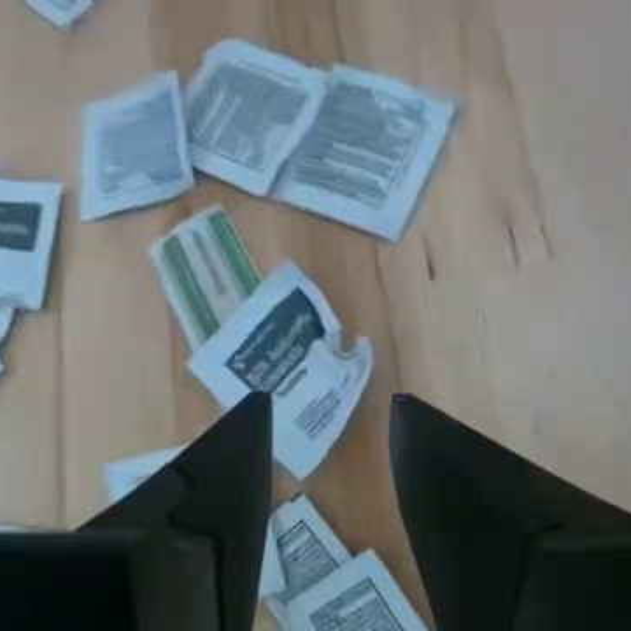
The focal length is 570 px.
How far into the scene is the long green-striped packet at (200, 256), counting from the camera (centimetres)? Leave out the unit.
20.8
For a two-finger grasp, how wide is the long green-striped packet at (200, 256) (centimetres)? Leave out the unit.
3.3
